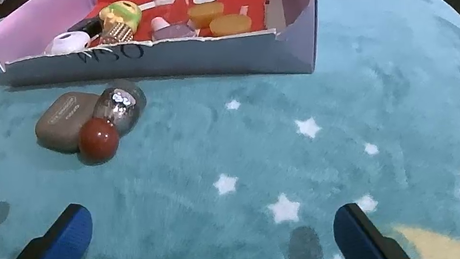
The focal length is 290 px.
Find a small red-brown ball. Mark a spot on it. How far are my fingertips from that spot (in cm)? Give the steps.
Where the fingertips would meet: pixel (214, 203), depth ≈ 12.9 cm
Small red-brown ball: pixel (97, 138), depth ≈ 16.8 cm
Ahead = object depth − fingertip depth = 16.8 − 12.9 = 3.9 cm
Right of the fingertips ≈ -7.0 cm
Down from the fingertips ≈ -2.7 cm
Total distance = √(ahead² + right² + down²) = √(3.9² + (-7.0)² + (-2.7)²) = 8.5 cm
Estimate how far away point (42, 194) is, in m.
0.164
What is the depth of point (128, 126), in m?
0.188
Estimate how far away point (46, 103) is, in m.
0.240
